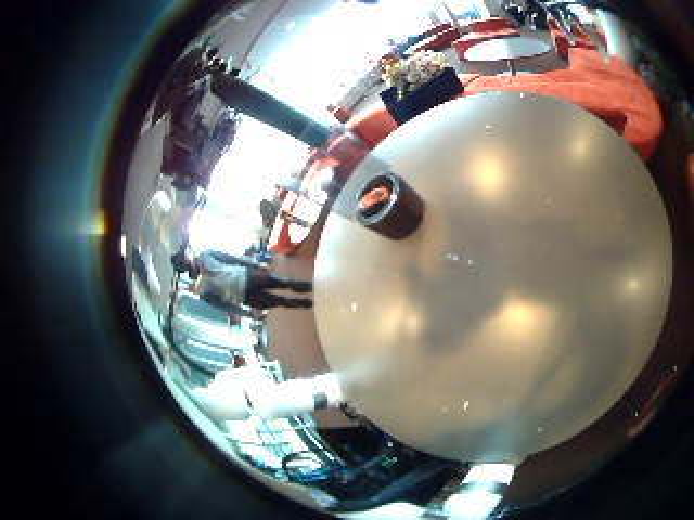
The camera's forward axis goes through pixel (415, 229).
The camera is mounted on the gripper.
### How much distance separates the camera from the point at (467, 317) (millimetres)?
around 225 millimetres

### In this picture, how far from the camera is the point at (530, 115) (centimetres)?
around 27.0 centimetres

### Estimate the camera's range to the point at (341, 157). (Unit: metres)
around 0.177 metres

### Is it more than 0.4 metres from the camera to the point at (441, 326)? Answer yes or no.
no

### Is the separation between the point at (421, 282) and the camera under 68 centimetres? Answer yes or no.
yes

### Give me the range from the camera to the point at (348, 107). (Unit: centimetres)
around 354.9 centimetres

